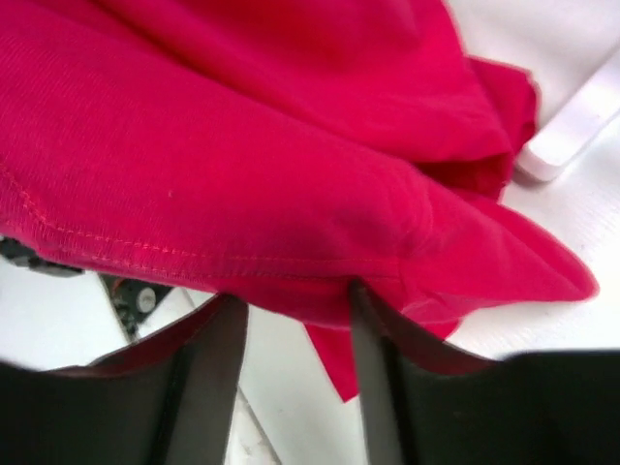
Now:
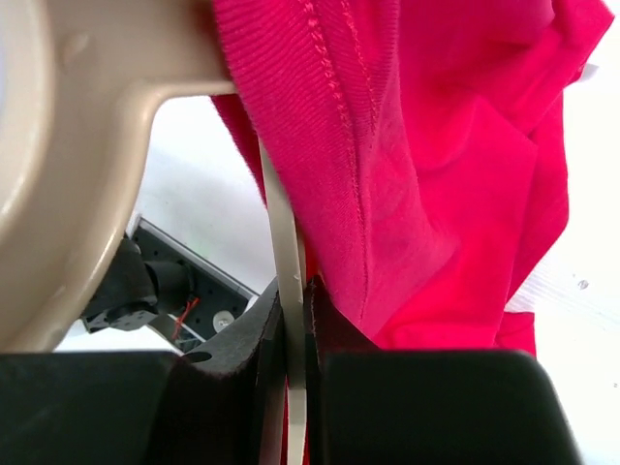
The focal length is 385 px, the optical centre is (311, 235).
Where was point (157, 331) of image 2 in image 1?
[102, 279]
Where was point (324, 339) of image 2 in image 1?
on the gripper
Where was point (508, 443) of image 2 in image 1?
on the gripper
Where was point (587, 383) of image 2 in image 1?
out of view
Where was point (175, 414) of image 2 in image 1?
on the gripper
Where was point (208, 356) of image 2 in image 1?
on the gripper
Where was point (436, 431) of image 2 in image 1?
on the gripper
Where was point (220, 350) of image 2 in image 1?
on the gripper
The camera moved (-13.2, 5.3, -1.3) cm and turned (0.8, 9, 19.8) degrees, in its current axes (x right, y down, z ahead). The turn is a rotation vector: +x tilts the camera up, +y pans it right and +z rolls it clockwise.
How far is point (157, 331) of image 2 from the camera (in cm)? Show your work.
In image 1: (102, 279)
Lens distortion: small
Corrected for the turn = (102, 279) rotated by (-0.8, -9, -19.8) degrees = (49, 376)
Parallax in x = 49 - 157 = -108 px
Pixels from centre = 49 - 311 = -262 px
Depth = (focal length × move right - pixels from centre × move ahead) / parallax = (385 × (-13.2) - (-262) × (-1.3)) / (-108) = (-5082 - 340.6) / (-108) = -5422.6 / (-108) = 50.2 cm
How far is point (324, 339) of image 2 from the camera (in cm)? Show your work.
In image 1: it moves with the camera, so can't triangulate
Depth ≈ 8.6 cm
